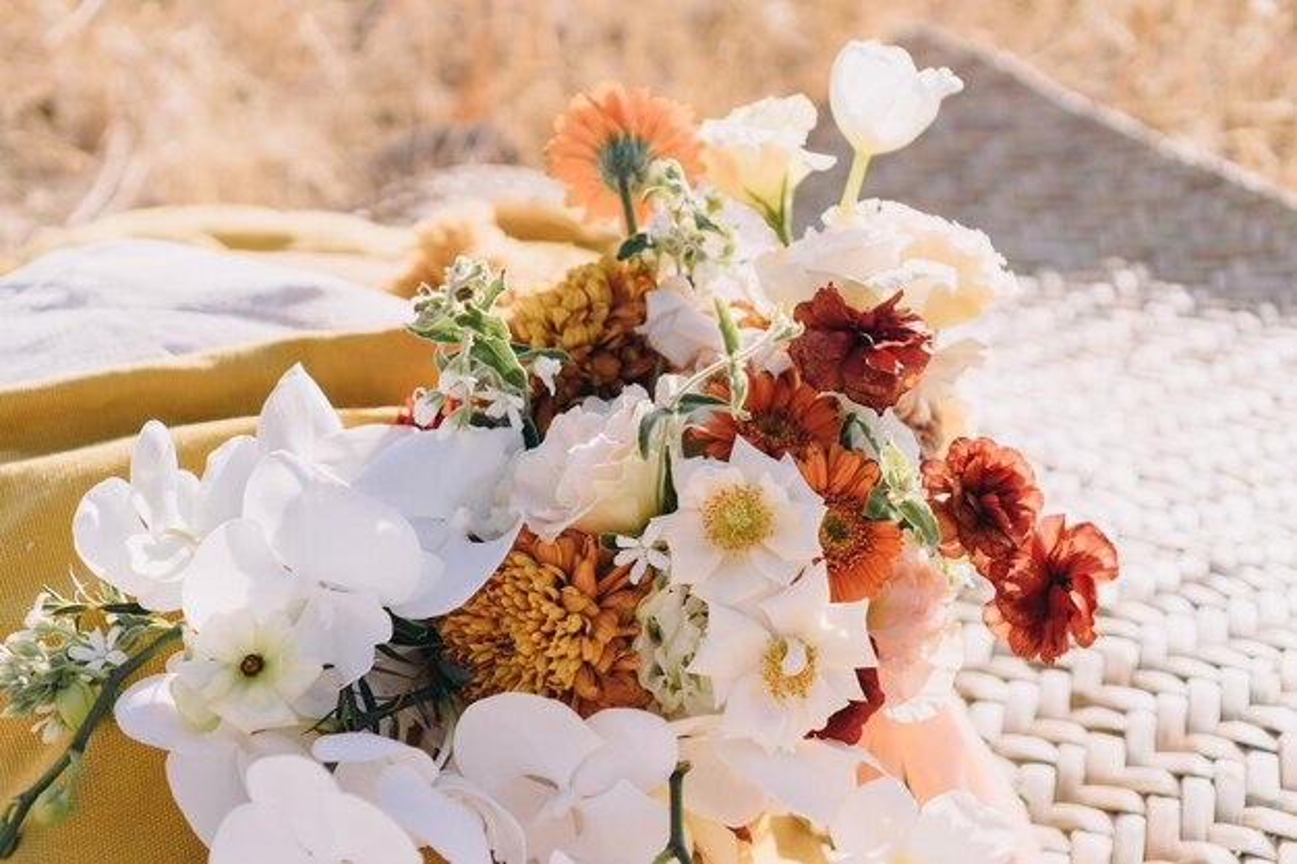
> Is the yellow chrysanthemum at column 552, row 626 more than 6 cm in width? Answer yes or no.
Yes.
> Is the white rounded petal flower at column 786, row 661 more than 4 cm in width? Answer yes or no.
Yes.
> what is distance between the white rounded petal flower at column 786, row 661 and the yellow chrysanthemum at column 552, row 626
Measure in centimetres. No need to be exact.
9 cm.
